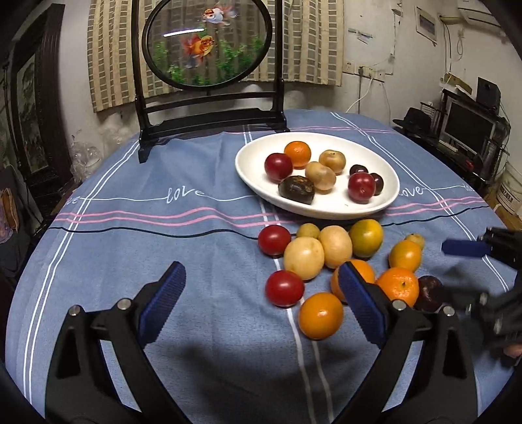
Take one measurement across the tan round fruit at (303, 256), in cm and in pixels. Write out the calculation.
Real size: about 3.7 cm
Endpoints: (286, 246), (322, 267)
Apparent size = sqrt((322 - 286)^2 + (267 - 246)^2) = 42 px
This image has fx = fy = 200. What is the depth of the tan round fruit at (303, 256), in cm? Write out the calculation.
Depth = focal length * real size / apparent size = 200 * 3.7 / 42 = 17.6 cm
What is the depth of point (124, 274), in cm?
16.5
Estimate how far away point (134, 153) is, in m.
0.411
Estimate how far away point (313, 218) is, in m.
0.240
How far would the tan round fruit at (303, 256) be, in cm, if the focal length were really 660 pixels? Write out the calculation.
Depth = focal length * real size / apparent size = 660 * 3.7 / 42 = 58.1 cm
